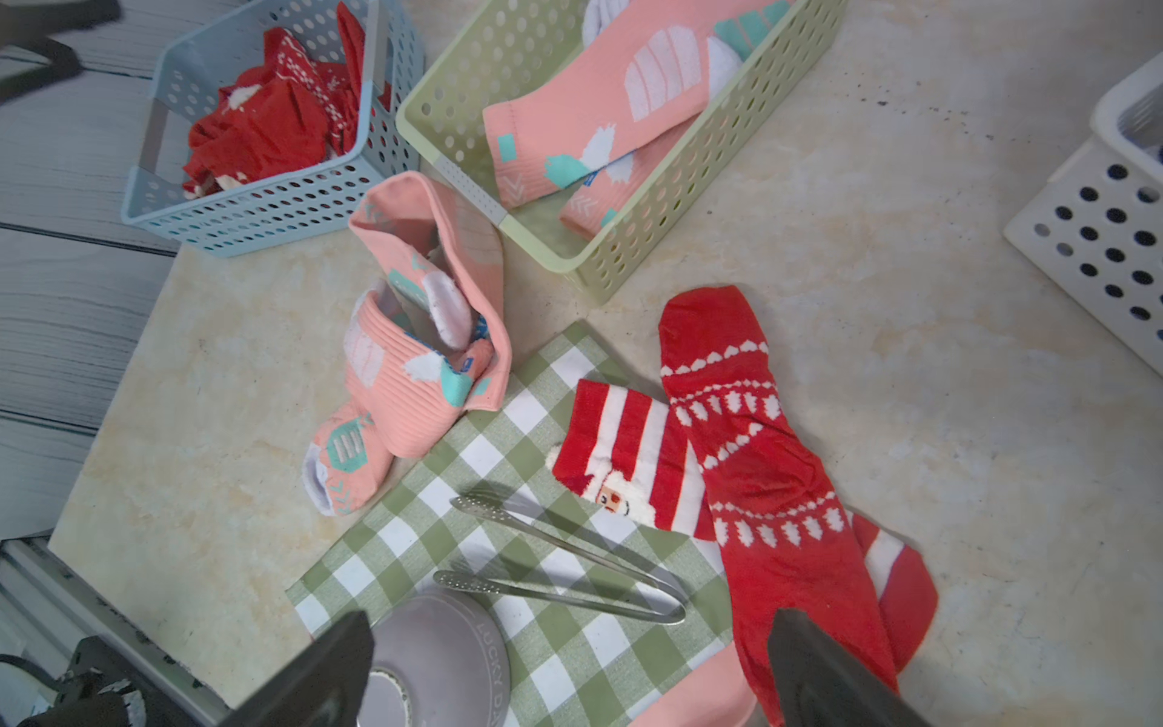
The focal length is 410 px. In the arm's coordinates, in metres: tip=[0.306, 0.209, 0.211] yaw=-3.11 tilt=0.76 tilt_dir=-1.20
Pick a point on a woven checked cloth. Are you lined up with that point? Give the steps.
Woven checked cloth: pixel (595, 664)
Spot straight below the gripper: (659, 540)
Offset right in the image ≈ -0.044 m
Offset up in the image ≈ -0.074 m
Image right, in the arm's axes = (cos(yaw), sin(yaw)) = (cos(-3.11), sin(-3.11)) = (-1.000, -0.032)
Image up, in the arm's axes = (-sin(yaw), cos(yaw)) = (0.032, -1.000)
Move = offset right × image right + offset up × image up = -0.044 × (-1.000, -0.032) + (-0.074) × (0.032, -1.000) = (0.042, 0.075) m
Goal = tip + move = (0.306, 0.209) + (0.042, 0.075) = (0.348, 0.284) m
Length of the move = √(0.042² + 0.075²) = 0.086 m
Lined up (within 0.02 m)? 0.086 ≥ 0.02, so no
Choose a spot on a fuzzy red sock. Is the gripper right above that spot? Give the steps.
Fuzzy red sock: pixel (793, 558)
Spot straight below the gripper: (659, 540)
Offset right in the image ≈ 0.076 m
Offset up in the image ≈ -0.005 m
Image right, in the arm's axes = (cos(yaw), sin(yaw)) = (cos(-3.11), sin(-3.11)) = (-1.000, -0.032)
Image up, in the arm's axes = (-sin(yaw), cos(yaw)) = (0.032, -1.000)
Move = offset right × image right + offset up × image up = 0.076 × (-1.000, -0.032) + (-0.005) × (0.032, -1.000) = (-0.076, 0.003) m
Goal = tip + move = (0.306, 0.209) + (-0.076, 0.003) = (0.230, 0.212) m
Length of the move = √((-0.076)² + 0.003²) = 0.076 m
Lined up (within 0.02 m)? 0.076 ≥ 0.02, so no
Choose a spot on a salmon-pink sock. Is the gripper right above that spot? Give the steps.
Salmon-pink sock: pixel (639, 82)
Spot straight below the gripper: (659, 540)
Offset right in the image ≈ 0.001 m
Offset up in the image ≈ 0.300 m
Image right, in the arm's axes = (cos(yaw), sin(yaw)) = (cos(-3.11), sin(-3.11)) = (-1.000, -0.032)
Image up, in the arm's axes = (-sin(yaw), cos(yaw)) = (0.032, -1.000)
Move = offset right × image right + offset up × image up = 0.001 × (-1.000, -0.032) + 0.300 × (0.032, -1.000) = (0.009, -0.300) m
Goal = tip + move = (0.306, 0.209) + (0.009, -0.300) = (0.315, -0.091) m
Length of the move = √(0.009² + (-0.300)²) = 0.300 m
Lined up (within 0.02 m)? 0.300 ≥ 0.02, so no
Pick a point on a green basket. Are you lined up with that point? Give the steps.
Green basket: pixel (518, 41)
Spot straight below the gripper: (659, 540)
Offset right in the image ≈ -0.096 m
Offset up in the image ≈ 0.367 m
Image right, in the arm's axes = (cos(yaw), sin(yaw)) = (cos(-3.11), sin(-3.11)) = (-1.000, -0.032)
Image up, in the arm's axes = (-sin(yaw), cos(yaw)) = (0.032, -1.000)
Move = offset right × image right + offset up × image up = -0.096 × (-1.000, -0.032) + 0.367 × (0.032, -1.000) = (0.108, -0.364) m
Goal = tip + move = (0.306, 0.209) + (0.108, -0.364) = (0.414, -0.155) m
Length of the move = √(0.108² + (-0.364)²) = 0.380 m
Lined up (within 0.02 m)? 0.380 ≥ 0.02, so no
